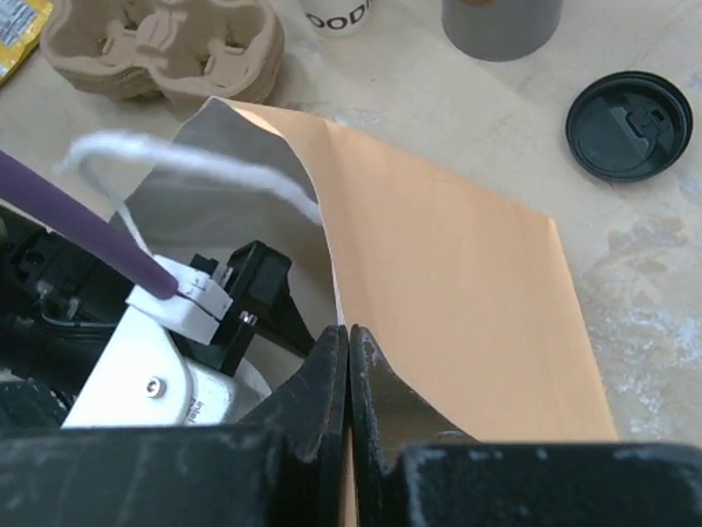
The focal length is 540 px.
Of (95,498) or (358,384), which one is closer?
(95,498)

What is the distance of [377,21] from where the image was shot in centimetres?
51.4

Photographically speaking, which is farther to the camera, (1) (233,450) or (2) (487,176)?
(2) (487,176)

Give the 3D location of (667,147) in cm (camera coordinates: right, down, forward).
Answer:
(25.3, -9.3, 42.8)

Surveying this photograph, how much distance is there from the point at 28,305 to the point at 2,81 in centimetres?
49.6

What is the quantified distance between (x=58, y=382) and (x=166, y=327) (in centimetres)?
9.1

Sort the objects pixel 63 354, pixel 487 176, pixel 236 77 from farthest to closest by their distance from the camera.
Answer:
1. pixel 236 77
2. pixel 487 176
3. pixel 63 354

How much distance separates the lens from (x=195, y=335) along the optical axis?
0.141 m

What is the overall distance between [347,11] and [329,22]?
0.020 metres

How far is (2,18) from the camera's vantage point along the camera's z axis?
1.889 ft

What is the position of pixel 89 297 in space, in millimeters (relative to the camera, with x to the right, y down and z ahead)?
(-100, 13, 205)

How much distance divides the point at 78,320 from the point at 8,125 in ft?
1.548

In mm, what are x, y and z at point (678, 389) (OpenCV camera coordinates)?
(240, 92, 388)

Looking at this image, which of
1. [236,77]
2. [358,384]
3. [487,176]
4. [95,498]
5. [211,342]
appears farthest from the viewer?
[236,77]

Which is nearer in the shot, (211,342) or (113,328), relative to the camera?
(211,342)

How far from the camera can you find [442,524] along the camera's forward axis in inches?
1.19

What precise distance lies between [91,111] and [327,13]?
0.853ft

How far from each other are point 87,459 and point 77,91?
2.026 feet

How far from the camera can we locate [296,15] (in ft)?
1.744

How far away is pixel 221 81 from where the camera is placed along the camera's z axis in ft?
1.609

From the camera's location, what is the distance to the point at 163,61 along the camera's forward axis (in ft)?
1.533

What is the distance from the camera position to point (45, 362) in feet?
0.662

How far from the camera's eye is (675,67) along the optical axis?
45.0 centimetres
